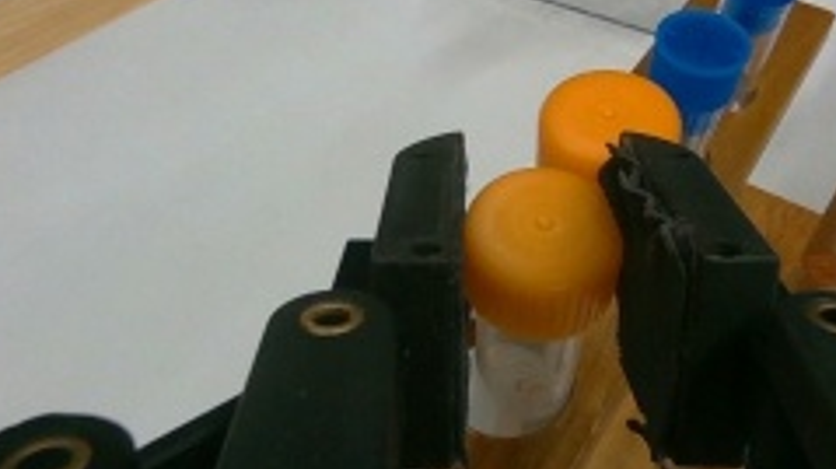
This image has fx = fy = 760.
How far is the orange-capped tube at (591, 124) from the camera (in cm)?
10.3
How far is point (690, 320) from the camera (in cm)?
7.2
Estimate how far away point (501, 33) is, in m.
0.334
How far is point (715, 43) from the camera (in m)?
0.130
